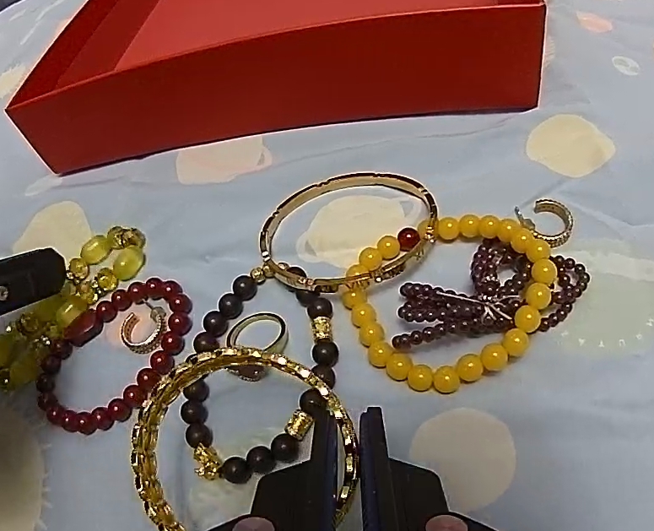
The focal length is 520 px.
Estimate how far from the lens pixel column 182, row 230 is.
Around 20.3 cm.
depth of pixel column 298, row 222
Estimated at 19.0 cm.
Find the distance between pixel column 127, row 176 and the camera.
Depth: 23.2 cm.
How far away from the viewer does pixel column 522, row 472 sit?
Somewhere near 12.4 cm.
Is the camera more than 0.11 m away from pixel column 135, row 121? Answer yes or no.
yes
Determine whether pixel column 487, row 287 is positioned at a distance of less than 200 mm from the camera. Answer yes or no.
yes
